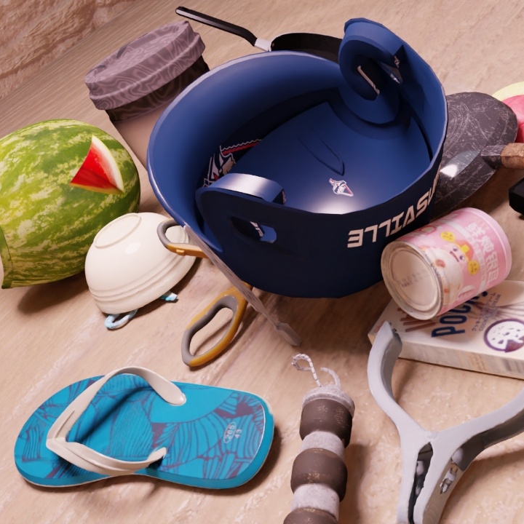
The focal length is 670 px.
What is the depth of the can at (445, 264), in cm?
51.8
